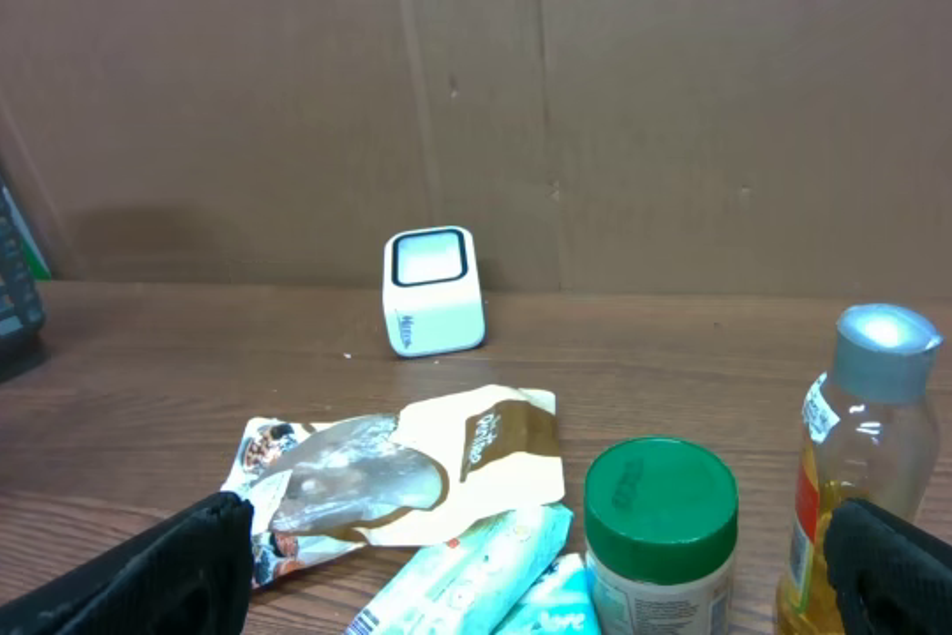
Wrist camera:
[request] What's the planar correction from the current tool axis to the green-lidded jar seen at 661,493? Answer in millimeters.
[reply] It's 45 mm right and 98 mm down.
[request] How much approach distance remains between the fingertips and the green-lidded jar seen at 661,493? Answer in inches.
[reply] Looks like 4.6 in.
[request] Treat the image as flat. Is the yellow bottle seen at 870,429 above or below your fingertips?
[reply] In the image, the yellow bottle seen at 870,429 is above the fingertips.
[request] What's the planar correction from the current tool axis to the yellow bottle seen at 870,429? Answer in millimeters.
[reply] The gripper should go 110 mm right and 48 mm down.
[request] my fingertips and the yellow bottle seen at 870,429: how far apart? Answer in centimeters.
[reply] That's about 15.3 cm.
